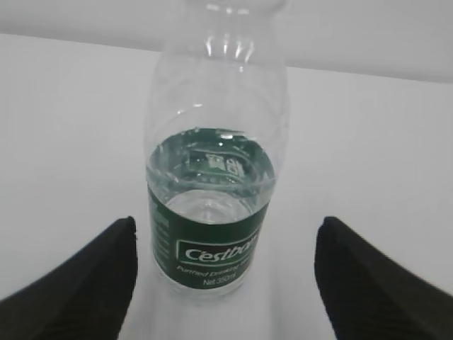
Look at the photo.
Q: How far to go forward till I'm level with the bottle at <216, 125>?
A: I'd say 7.9 in.
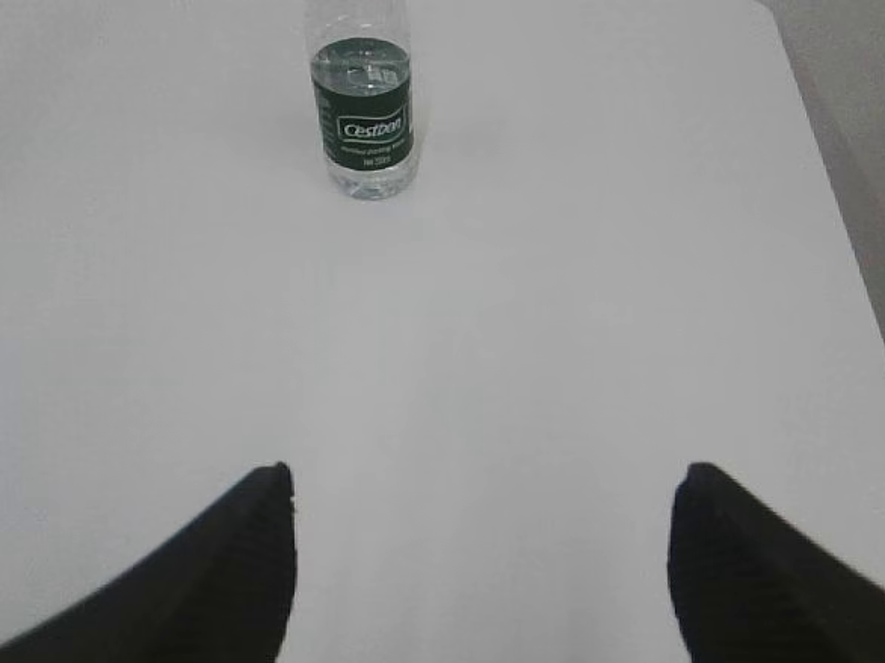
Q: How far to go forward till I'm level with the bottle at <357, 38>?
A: I'd say 13.1 in.
